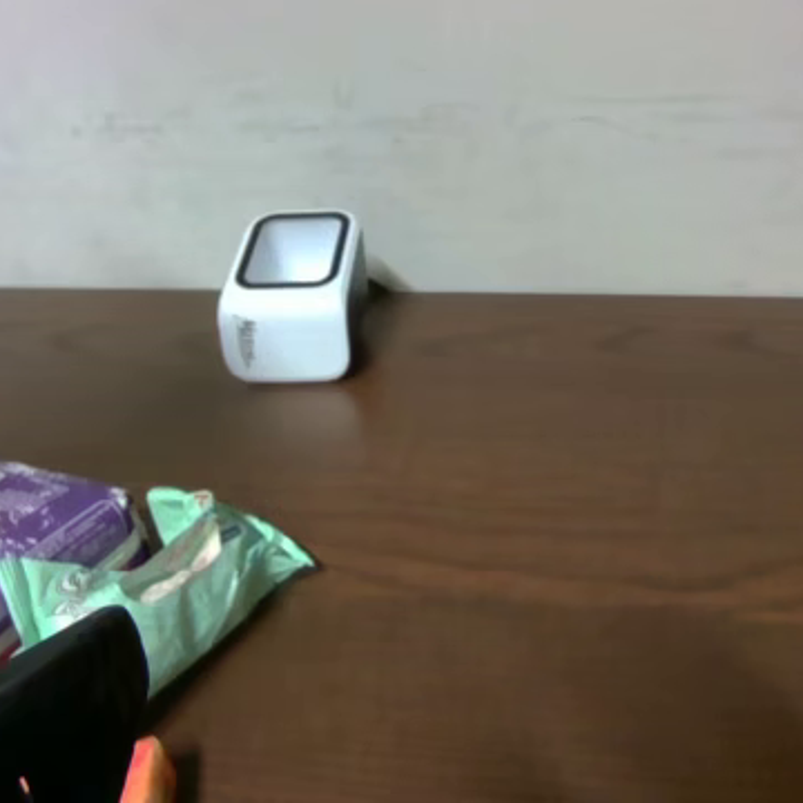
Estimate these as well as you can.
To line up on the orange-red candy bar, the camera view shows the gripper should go down.
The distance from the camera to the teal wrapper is three hundred millimetres.
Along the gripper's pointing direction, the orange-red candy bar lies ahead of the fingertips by ninety-five millimetres.
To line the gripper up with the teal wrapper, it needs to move one hundred eleven millimetres to the left.
